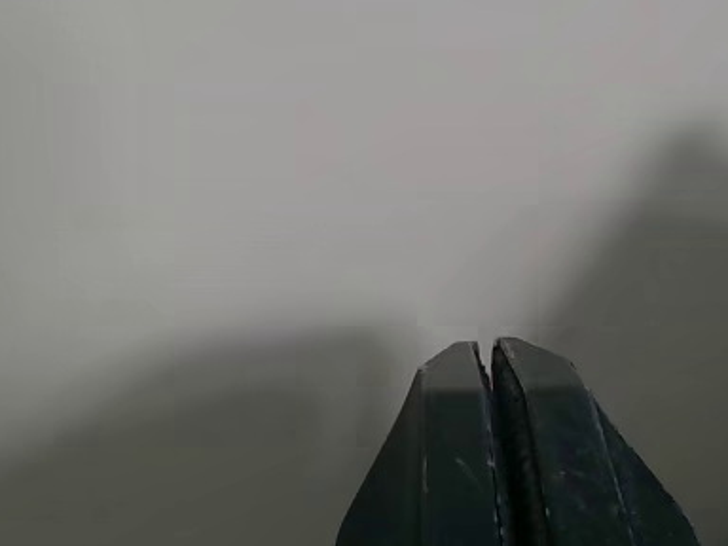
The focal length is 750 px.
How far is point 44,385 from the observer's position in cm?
10.7

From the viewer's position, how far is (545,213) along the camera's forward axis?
0.134 metres

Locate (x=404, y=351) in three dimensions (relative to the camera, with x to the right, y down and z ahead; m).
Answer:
(0.007, 0.012, 0.117)

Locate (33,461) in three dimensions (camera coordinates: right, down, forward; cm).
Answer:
(-4.4, 2.6, 10.3)

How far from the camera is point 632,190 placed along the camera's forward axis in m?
0.141

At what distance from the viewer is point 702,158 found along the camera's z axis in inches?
5.84

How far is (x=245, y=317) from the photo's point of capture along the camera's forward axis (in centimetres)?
11.4

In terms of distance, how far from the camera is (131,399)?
10.7cm

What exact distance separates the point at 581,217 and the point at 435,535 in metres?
0.088

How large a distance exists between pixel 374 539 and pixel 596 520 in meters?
0.019

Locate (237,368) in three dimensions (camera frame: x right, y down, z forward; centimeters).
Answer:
(-1.8, 1.4, 11.1)

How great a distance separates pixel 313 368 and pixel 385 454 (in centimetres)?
4.0

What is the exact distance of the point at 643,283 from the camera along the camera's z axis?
0.436 ft

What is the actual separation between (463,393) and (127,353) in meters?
0.054

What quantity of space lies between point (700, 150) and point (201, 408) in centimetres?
11.0

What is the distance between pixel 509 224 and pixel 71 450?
78mm

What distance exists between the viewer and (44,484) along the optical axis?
0.334 feet

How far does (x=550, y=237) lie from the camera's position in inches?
5.19
